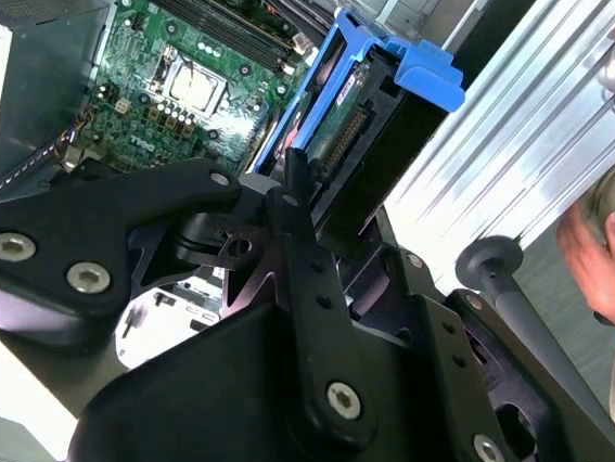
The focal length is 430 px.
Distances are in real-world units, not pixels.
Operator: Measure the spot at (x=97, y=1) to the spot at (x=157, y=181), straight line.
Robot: Approx. 370 mm
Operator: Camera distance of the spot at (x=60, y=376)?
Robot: Approx. 64 mm
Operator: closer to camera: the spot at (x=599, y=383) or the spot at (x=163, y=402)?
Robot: The spot at (x=163, y=402)
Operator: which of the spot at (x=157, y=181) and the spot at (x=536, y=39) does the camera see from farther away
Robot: The spot at (x=536, y=39)
